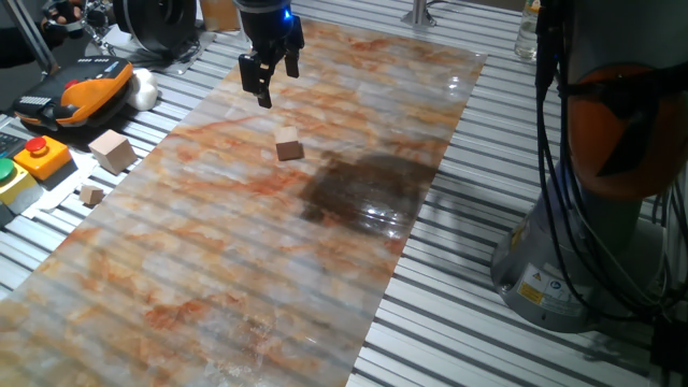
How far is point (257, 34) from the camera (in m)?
0.717
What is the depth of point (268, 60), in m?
0.754
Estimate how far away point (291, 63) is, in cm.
83.8
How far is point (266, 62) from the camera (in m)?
0.758
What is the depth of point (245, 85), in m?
0.751
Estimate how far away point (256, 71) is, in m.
0.730
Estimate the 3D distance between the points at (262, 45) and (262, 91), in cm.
7.3
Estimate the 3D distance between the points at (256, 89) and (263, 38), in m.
0.076
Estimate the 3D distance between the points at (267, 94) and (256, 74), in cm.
5.1
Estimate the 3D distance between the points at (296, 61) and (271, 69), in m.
0.085
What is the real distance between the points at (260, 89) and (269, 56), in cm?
5.2
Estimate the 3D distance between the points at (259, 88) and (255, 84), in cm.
1.3
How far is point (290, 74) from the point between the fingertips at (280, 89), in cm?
4.3
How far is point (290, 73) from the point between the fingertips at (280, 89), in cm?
4.3
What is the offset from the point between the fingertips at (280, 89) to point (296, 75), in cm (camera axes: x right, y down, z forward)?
2.5, -2.8, 2.1
